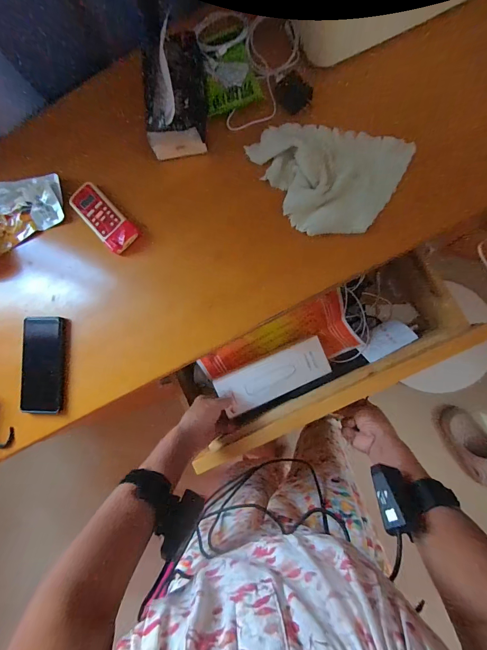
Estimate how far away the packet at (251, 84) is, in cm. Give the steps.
Opposite edges: (227, 48), (250, 104)
Real size across the view ~ 9.6 cm
Apparent size = sqrt((250 - 227)**2 + (104 - 48)**2) = 61 px
Focal length ~ 300 px
Distance = focal length * real size / apparent size = 300 * 9.6 / 61 = 47.2 cm
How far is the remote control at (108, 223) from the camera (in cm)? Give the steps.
Opposite edges: (75, 190), (131, 245)
Real size across the view ~ 13.2 cm
Apparent size = sqrt((131 - 75)**2 + (245 - 190)**2) = 78 px
Distance = focal length * real size / apparent size = 300 * 13.2 / 78 = 50.8 cm
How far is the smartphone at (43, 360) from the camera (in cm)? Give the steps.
Opposite edges: (45, 316), (42, 415)
Real size across the view ~ 16.8 cm
Apparent size = sqrt((45 - 42)**2 + (415 - 316)**2) = 99 px
Distance = focal length * real size / apparent size = 300 * 16.8 / 99 = 50.9 cm
